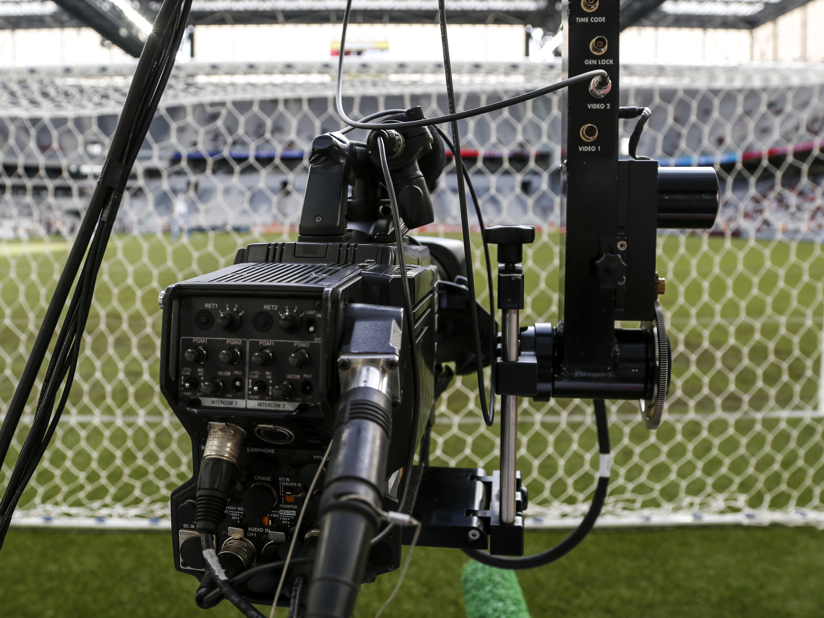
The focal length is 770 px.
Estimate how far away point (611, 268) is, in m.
0.626
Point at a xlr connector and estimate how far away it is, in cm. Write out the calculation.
Position in the image: (217, 474)
Edge pixels: (204, 532), (228, 424)
Size in the image = sqrt((228 - 204)**2 + (532 - 424)**2) = 111 px
Real size ~ 7.1 cm
Depth = focal length * real size / size in the image = 770 * 7.1 / 111 = 49.3 cm
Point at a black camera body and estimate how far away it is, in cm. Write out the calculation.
Position in the image: (294, 352)
Edge pixels: (200, 573), (418, 115)
Size in the image = sqrt((418 - 200)**2 + (573 - 115)**2) = 507 px
Real size ~ 33.8 cm
Depth = focal length * real size / size in the image = 770 * 33.8 / 507 = 51.3 cm
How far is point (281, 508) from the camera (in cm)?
52.7
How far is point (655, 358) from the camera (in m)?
0.646
